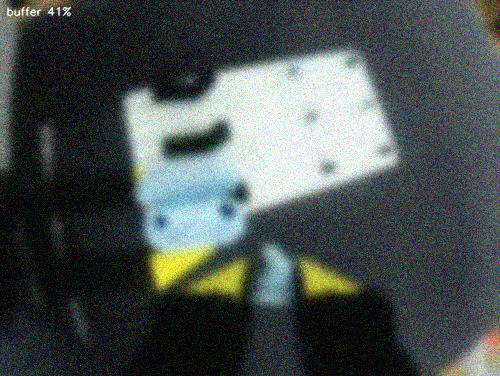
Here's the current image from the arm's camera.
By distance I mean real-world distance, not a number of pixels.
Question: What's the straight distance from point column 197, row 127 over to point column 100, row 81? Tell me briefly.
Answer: Roughly 0.136 m.

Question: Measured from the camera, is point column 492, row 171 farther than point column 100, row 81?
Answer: yes

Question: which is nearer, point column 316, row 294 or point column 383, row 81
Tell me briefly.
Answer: Point column 316, row 294.

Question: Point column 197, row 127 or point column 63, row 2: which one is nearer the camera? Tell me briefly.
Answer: Point column 197, row 127.

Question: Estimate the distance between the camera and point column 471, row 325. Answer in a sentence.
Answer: Its depth is about 0.335 m.

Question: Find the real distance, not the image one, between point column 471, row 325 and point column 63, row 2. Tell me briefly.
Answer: Roughly 1.819 m.

